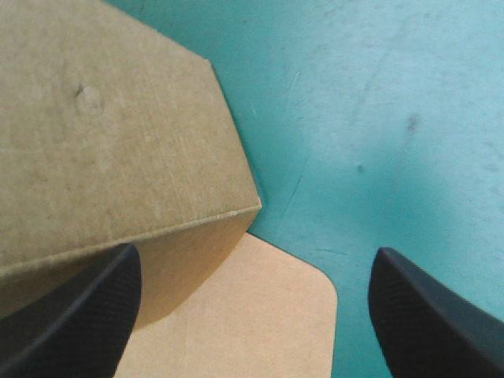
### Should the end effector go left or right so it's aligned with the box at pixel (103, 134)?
left

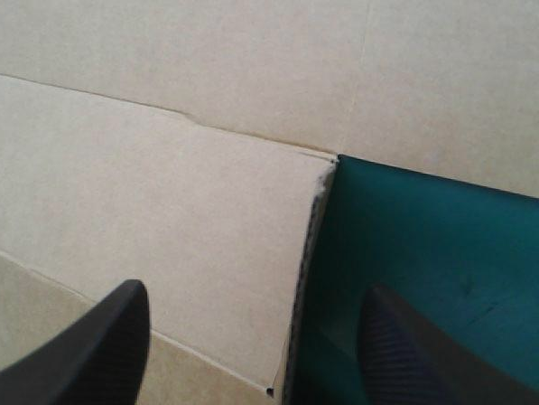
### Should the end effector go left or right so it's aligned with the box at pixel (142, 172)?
left

